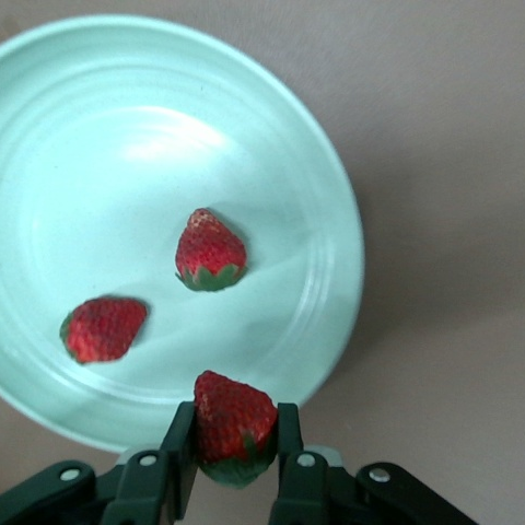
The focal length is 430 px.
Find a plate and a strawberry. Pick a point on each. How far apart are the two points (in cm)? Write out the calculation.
Plate: pixel (69, 158), depth ≈ 19.2 cm
Strawberry: pixel (210, 256), depth ≈ 17.4 cm
Difference in the image plane ≈ 8.0 cm
Depth difference = 19.2 - 17.4 = 1.8 cm
Total distance = √(difference in the image plane² + depth difference²) = √(8.0² + 1.8²) = 8.2 cm
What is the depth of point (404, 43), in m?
0.17
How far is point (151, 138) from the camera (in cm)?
18.7
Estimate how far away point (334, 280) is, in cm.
18.6
